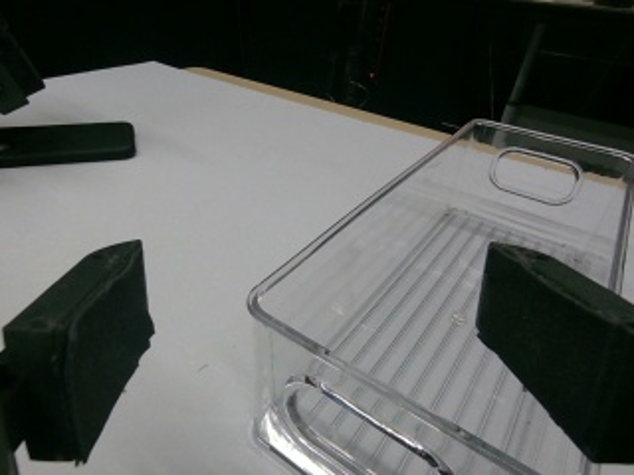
Can you tell me whether pixel (367, 309) or the phone case at (38, 145) is closer to the camera?
Options: the phone case at (38, 145) | pixel (367, 309)
Answer: pixel (367, 309)
How far is pixel (442, 163) from me, looking through this camera?
Options: 0.281 metres | 0.652 metres | 0.428 metres
Answer: 0.281 metres
Which is farther from the spot the photo was taken from, pixel (50, 179) or pixel (409, 284)?
Options: pixel (409, 284) | pixel (50, 179)
Answer: pixel (50, 179)
